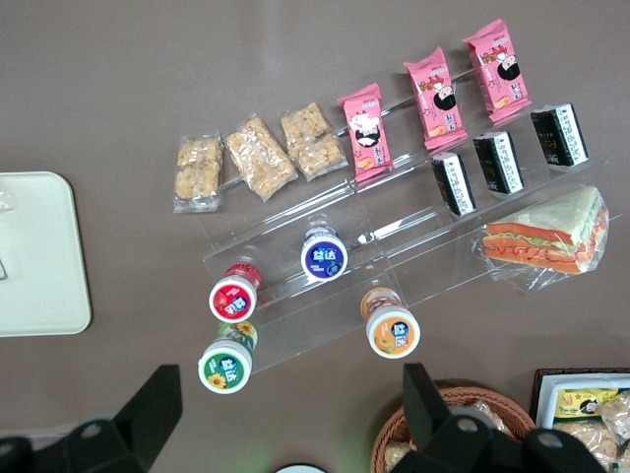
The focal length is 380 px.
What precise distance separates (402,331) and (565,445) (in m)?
0.314

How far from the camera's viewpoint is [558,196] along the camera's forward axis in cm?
45.2

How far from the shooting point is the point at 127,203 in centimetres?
59.0

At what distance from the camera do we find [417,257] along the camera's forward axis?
0.612 metres

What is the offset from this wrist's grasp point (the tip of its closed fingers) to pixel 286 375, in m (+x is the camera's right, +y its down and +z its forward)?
(-0.046, 0.186, 0.497)

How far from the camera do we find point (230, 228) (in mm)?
601

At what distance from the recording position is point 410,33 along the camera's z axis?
0.549 m

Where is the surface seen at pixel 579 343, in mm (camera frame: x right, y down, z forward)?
(451, 184, 651)

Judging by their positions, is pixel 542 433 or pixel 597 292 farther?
pixel 597 292

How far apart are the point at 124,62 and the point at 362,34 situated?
1.151 feet

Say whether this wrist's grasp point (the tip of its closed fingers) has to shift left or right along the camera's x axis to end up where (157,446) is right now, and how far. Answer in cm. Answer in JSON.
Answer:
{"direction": "left", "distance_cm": 4.1}

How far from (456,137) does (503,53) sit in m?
0.121

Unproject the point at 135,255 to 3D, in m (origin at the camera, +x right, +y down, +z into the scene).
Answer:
(-0.295, 0.030, 0.606)

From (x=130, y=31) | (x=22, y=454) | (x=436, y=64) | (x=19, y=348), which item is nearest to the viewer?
(x=22, y=454)

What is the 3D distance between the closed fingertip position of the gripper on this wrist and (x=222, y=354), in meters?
0.267

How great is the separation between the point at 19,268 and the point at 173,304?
0.823ft

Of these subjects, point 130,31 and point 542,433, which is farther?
point 130,31

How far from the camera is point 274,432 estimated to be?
26.48 inches

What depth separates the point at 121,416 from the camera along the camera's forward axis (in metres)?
0.106

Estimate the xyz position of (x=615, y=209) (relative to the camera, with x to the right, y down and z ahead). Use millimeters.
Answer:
(459, -43, 582)

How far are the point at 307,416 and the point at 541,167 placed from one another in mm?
556

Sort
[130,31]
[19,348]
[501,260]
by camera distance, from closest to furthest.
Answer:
[501,260]
[130,31]
[19,348]

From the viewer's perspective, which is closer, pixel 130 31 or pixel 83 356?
pixel 130 31

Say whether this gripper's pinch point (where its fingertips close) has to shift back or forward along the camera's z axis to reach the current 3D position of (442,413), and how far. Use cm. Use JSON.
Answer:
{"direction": "back", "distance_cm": 5.1}

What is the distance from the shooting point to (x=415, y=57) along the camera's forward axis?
1.825ft

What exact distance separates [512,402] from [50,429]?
31.33 inches

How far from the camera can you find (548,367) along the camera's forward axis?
0.659m
